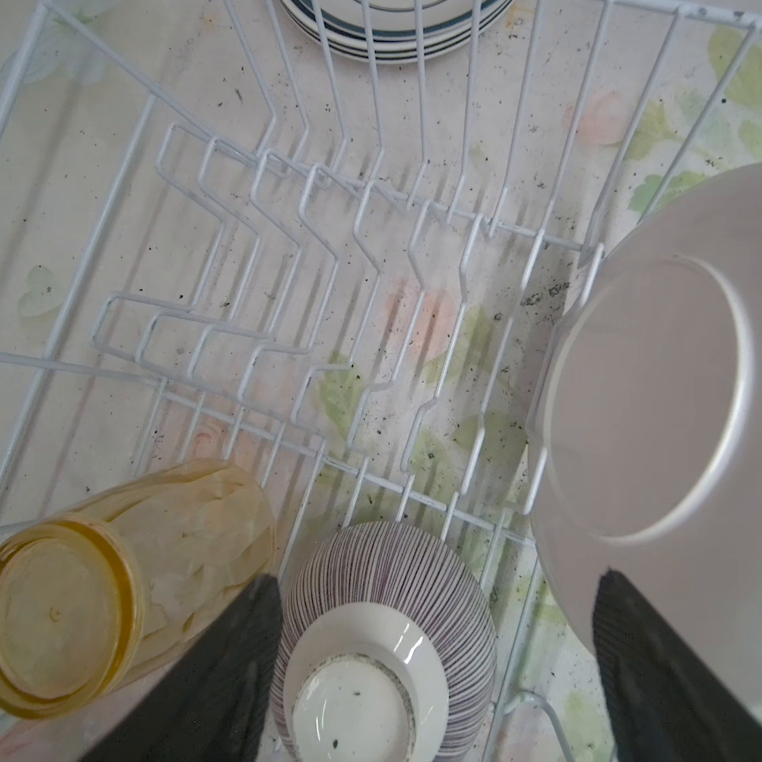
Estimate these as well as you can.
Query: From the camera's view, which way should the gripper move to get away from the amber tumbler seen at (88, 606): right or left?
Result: right
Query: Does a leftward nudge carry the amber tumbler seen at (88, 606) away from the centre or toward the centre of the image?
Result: away from the centre
